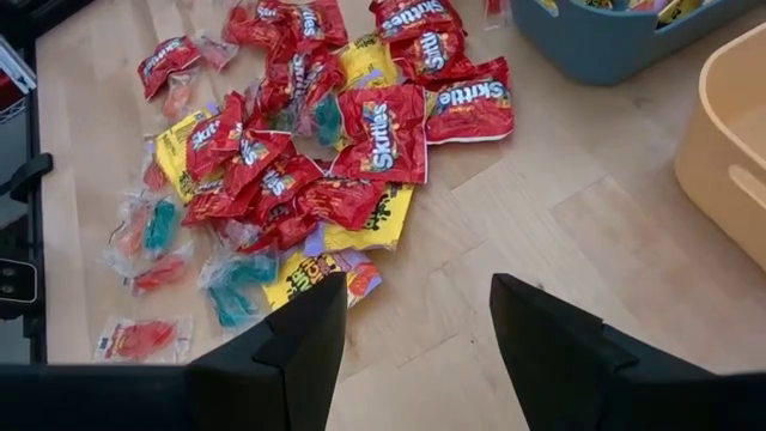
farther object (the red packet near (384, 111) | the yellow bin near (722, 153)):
red packet
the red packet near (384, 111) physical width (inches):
2.4
